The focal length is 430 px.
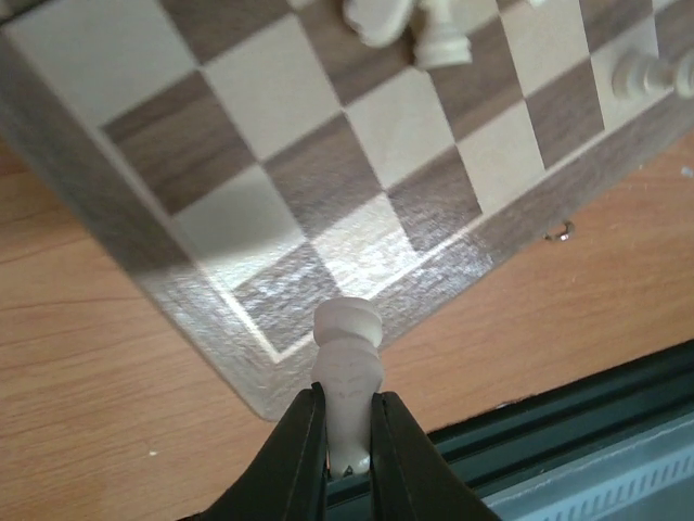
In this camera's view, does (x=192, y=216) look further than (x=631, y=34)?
No

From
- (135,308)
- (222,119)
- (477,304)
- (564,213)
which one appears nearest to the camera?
(222,119)

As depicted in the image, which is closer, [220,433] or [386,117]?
[386,117]

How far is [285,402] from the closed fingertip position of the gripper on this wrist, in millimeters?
71

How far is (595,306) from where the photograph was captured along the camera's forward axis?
0.778 feet

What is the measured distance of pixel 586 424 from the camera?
0.892ft

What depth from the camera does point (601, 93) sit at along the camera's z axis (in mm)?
161

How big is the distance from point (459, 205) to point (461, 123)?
29mm

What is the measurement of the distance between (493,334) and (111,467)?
0.185 metres

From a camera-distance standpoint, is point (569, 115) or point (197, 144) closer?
point (197, 144)

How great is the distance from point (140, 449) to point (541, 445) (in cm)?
23.1

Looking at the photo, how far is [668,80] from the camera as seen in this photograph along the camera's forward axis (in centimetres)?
14.4

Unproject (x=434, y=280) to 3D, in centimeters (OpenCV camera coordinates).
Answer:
(3.5, 0.7, 16.4)

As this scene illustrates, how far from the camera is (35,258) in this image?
0.454ft

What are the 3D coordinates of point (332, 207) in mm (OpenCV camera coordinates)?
(-4, -18, 140)

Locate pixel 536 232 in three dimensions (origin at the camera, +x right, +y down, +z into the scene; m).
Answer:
(0.079, -0.012, 0.174)

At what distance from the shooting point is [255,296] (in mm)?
141

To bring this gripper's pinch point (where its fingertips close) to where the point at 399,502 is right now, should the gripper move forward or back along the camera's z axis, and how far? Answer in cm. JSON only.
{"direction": "back", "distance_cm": 4.2}

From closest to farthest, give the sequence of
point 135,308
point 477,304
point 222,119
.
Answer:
point 222,119 < point 135,308 < point 477,304

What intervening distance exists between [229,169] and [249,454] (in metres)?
0.133

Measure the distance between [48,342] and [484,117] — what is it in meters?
0.173

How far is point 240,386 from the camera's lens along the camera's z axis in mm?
151

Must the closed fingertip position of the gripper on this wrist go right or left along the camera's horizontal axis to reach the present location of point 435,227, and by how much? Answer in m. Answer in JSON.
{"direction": "right", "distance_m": 0.032}

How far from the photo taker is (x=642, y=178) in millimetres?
216

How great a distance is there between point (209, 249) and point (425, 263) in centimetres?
7.8

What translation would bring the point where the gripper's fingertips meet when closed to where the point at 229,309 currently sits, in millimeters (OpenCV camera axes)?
(-39, -19, 45)

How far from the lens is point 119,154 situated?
0.375ft
